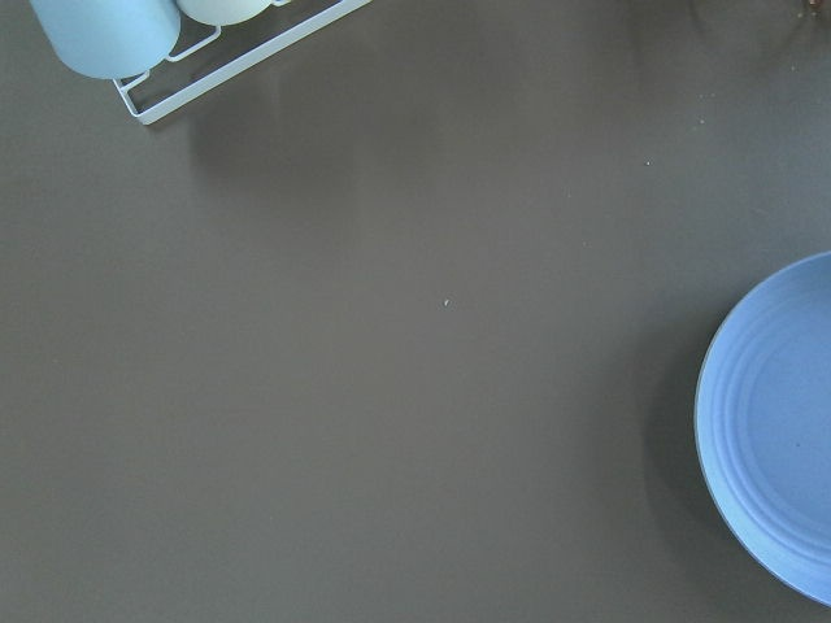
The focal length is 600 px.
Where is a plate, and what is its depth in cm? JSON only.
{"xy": [762, 396], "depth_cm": 39.9}
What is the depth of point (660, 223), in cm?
42.0
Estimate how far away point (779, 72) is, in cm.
42.9
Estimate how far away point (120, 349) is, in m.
0.429
